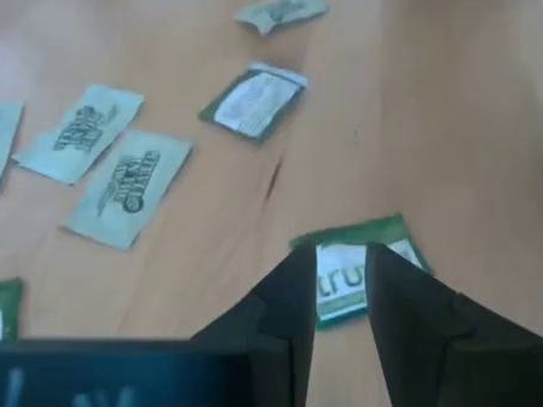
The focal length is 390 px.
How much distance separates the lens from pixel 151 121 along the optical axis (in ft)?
0.687

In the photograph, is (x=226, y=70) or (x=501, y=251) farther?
(x=226, y=70)

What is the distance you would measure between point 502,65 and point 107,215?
0.812ft

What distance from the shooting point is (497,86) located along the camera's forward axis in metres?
0.227

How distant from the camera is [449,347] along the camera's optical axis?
5.9 centimetres

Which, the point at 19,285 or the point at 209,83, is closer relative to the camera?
the point at 19,285

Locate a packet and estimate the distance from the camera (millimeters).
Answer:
[345,280], 152 millimeters

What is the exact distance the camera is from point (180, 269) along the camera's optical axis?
0.159 m

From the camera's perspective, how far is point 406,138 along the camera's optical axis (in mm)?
201

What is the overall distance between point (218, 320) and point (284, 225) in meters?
0.106

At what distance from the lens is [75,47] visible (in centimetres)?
24.9

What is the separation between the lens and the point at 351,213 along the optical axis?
0.173 m

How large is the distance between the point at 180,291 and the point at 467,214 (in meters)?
0.129

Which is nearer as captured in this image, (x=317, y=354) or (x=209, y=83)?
(x=317, y=354)

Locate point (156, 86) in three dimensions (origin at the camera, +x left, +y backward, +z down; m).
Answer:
(0.064, -0.226, -0.066)

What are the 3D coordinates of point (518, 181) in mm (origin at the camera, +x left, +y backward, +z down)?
(-122, -183, -11)

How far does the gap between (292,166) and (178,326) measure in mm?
89

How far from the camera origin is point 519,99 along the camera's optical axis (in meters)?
0.220
